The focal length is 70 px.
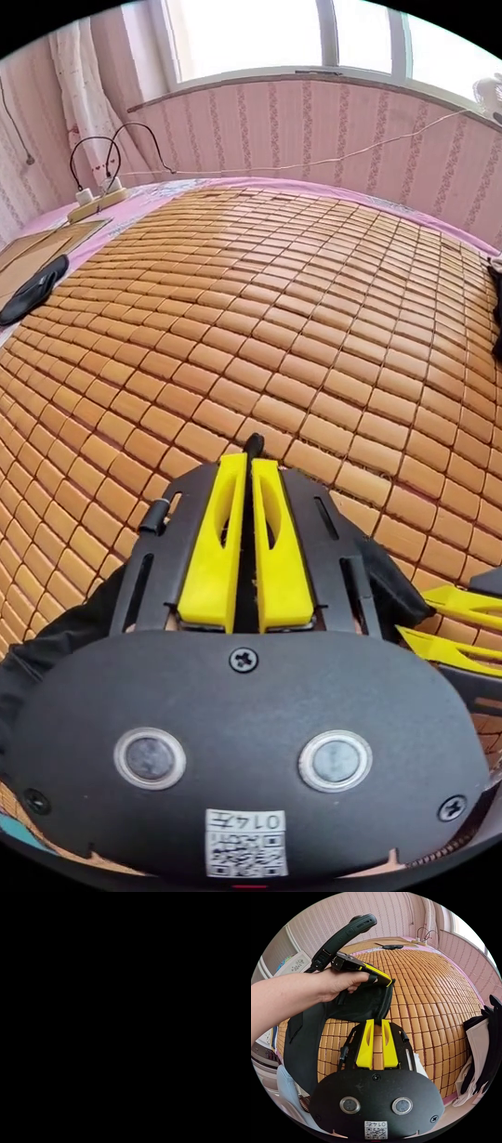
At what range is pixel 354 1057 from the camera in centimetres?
6.1

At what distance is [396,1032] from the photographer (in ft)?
0.294

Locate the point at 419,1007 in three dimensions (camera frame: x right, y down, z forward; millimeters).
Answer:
(118, -34, 181)

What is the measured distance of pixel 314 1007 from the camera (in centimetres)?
26.9

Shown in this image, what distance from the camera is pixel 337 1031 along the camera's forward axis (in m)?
0.195

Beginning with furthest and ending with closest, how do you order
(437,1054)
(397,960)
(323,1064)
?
1. (397,960)
2. (323,1064)
3. (437,1054)

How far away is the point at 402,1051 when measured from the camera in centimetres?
6.7

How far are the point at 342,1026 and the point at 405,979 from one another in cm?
27.0

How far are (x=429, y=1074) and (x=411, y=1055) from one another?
0.133 m

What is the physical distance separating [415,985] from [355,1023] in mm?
233

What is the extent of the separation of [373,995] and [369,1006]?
1.54 inches

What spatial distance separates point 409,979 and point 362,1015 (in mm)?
212

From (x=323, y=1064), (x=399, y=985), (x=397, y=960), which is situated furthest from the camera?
(x=397, y=960)

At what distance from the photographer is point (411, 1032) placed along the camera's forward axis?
16.1 cm

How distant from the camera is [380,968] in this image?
289 millimetres

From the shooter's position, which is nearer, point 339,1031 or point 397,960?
point 339,1031

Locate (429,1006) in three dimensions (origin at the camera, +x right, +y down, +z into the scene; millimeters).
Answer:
(152, -39, 177)

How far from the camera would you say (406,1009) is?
18.7 cm

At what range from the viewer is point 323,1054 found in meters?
0.171

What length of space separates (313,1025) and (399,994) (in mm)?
328

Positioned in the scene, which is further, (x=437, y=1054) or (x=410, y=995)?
(x=410, y=995)

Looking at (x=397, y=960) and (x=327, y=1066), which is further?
(x=397, y=960)

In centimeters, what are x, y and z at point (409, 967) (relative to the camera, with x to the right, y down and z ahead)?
(15.2, -24.4, 26.7)
